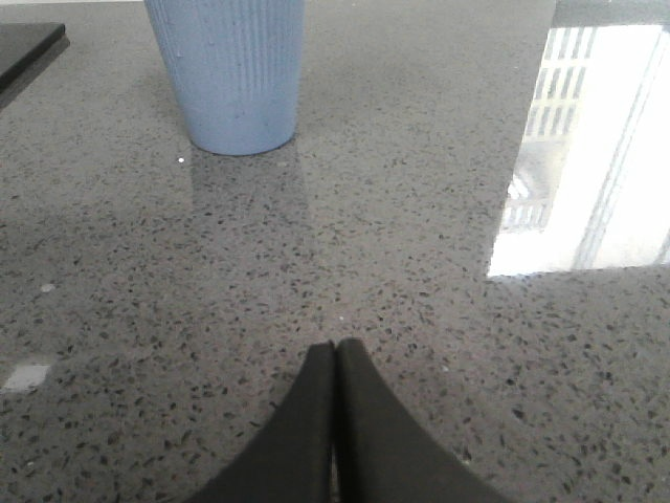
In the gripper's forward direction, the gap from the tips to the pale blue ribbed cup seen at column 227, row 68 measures 14.3 cm.
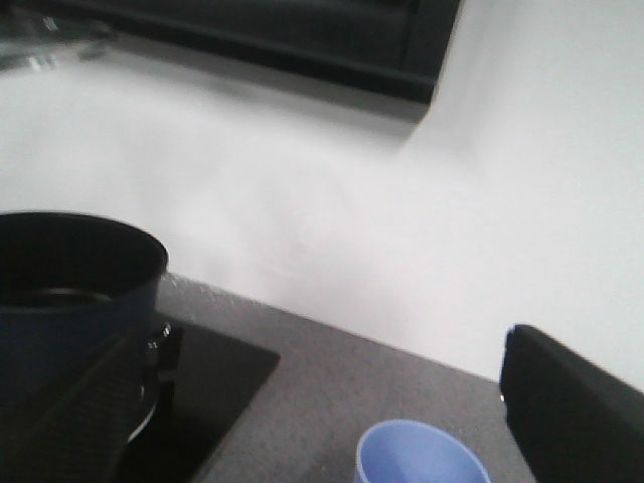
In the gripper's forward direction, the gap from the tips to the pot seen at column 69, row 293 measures 31.5 cm.
